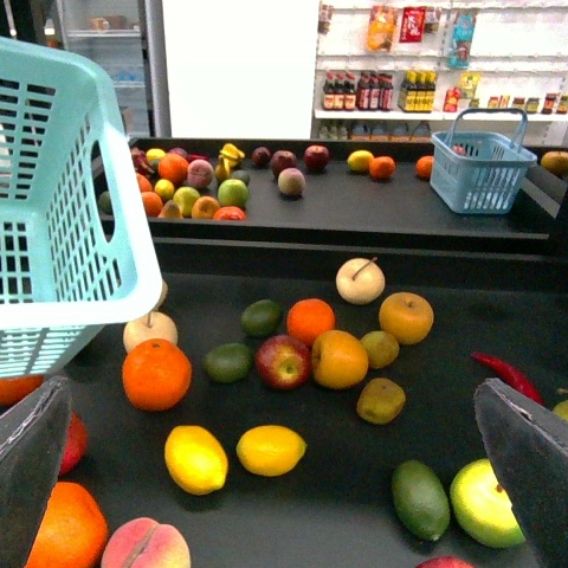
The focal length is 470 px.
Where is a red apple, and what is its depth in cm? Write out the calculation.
Location: (282, 357)
Edge pixels: (255, 362), (310, 362)
Apparent size = 310 − 255 = 55 px
Actual size ≈ 8.0 cm
Distance = focal length × actual size ÷ apparent size = 470 × 8.0 ÷ 55 = 68.4 cm
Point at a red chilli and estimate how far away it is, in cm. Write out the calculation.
Location: (495, 366)
Edge pixels: (481, 353), (541, 397)
Apparent size = √((541 − 481)² + (397 − 353)²) = 74 px
Actual size ≈ 10.5 cm
Distance = focal length × actual size ÷ apparent size = 470 × 10.5 ÷ 74 = 66.7 cm
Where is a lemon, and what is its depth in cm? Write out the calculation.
Location: (269, 450)
Edge pixels: (237, 450), (304, 450)
Apparent size = 304 − 237 = 67 px
Actual size ≈ 8.2 cm
Distance = focal length × actual size ÷ apparent size = 470 × 8.2 ÷ 67 = 57.5 cm
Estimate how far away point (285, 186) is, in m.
1.500
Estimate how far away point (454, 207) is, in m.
1.403
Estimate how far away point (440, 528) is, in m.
0.490
